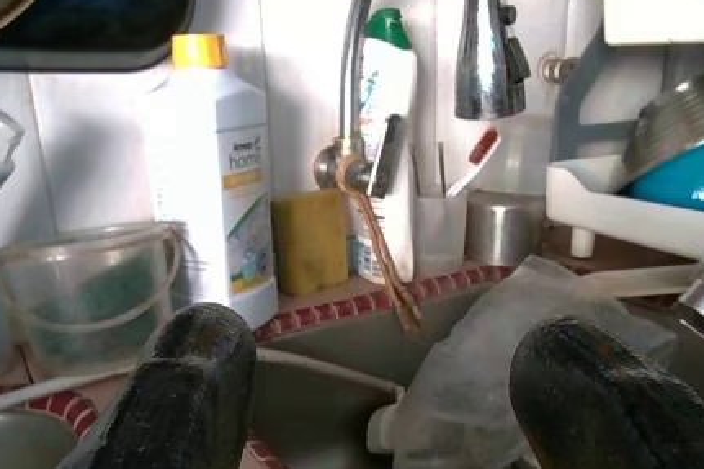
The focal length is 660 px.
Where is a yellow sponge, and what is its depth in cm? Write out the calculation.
Location: (309, 219)
Edge pixels: (307, 193), (315, 292)
Size in the image = √((315 − 307)² + (292 − 193)²) = 99 px
Physical size ≈ 9.4 cm
Distance from the camera = focal length × physical size / size in the image = 660 × 9.4 / 99 = 62.7 cm
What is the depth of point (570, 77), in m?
0.71
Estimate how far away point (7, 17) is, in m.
0.42
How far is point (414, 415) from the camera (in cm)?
57.6
